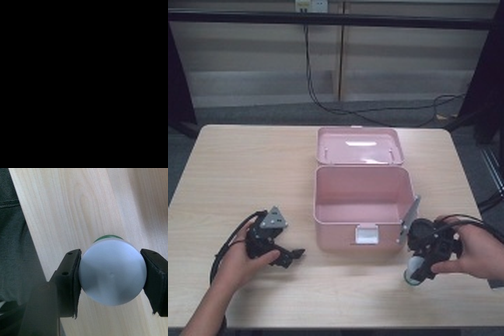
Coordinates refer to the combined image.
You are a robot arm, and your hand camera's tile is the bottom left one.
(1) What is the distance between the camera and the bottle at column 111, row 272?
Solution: 8 cm
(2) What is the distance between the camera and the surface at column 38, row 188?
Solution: 18 cm
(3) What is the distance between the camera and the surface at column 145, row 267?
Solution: 8 cm
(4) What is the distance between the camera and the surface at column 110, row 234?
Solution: 17 cm
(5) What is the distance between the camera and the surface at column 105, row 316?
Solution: 19 cm
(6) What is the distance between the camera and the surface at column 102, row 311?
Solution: 19 cm
